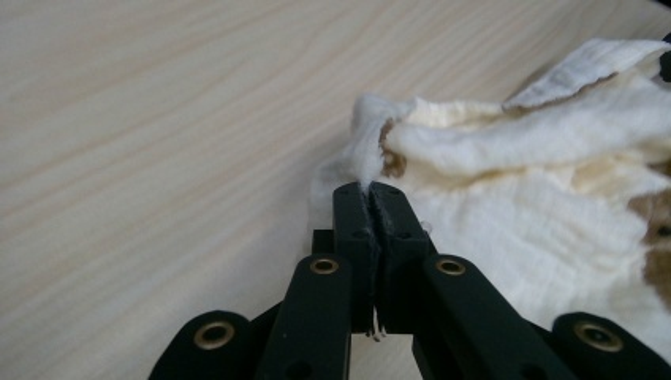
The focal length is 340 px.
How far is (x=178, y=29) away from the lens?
20.9 cm

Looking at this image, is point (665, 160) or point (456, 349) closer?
point (456, 349)

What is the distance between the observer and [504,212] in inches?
5.70

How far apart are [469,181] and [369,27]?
0.131m

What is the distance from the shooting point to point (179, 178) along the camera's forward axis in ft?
0.516

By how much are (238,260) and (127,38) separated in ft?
0.511

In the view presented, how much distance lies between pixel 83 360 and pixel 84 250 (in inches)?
1.63

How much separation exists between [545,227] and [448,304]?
10.1cm

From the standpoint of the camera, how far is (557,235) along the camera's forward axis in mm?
136

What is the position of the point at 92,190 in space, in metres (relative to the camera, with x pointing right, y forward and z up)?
(-0.107, 0.150, 0.000)

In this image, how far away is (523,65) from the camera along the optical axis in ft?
0.724

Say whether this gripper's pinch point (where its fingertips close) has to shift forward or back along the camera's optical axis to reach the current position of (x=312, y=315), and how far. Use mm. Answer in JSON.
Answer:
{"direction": "back", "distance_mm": 55}

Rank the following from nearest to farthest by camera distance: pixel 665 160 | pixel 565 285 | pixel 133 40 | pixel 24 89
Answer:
pixel 565 285 < pixel 665 160 < pixel 24 89 < pixel 133 40

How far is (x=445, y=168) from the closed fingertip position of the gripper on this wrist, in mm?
55

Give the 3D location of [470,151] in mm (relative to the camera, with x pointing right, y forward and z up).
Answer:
(59, 151, 17)

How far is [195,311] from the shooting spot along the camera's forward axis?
0.424 ft

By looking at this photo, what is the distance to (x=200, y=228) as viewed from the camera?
0.146 meters

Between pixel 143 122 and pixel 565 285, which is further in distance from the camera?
pixel 143 122

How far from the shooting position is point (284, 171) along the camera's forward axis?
0.164m

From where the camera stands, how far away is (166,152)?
0.163 meters

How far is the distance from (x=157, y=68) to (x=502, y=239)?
0.642 feet

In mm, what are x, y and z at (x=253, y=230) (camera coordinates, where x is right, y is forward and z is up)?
(-35, 147, -17)

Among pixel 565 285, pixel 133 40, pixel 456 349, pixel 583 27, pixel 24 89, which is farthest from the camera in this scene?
pixel 583 27

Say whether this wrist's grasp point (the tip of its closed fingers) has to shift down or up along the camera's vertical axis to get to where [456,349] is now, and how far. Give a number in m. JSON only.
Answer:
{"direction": "down", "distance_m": 0.019}

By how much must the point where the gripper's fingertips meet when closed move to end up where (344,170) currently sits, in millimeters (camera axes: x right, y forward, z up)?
(-6, 37, 16)

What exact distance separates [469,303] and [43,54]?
24.4cm

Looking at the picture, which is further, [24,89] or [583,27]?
[583,27]
